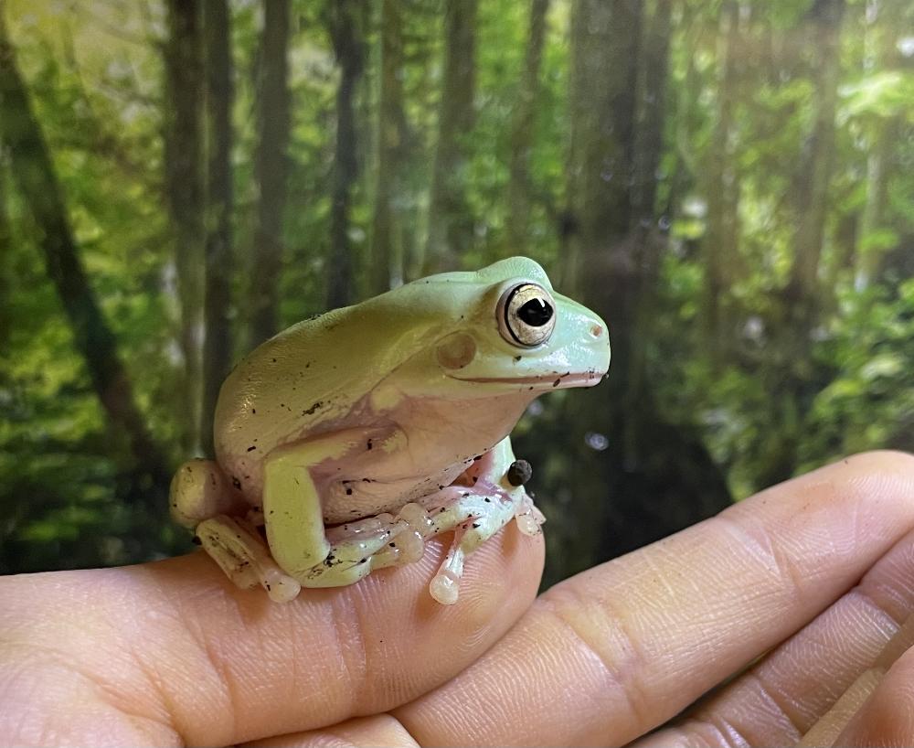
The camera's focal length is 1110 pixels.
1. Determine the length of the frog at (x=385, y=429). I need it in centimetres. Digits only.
5.0
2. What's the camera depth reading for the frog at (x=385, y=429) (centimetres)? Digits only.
12.4
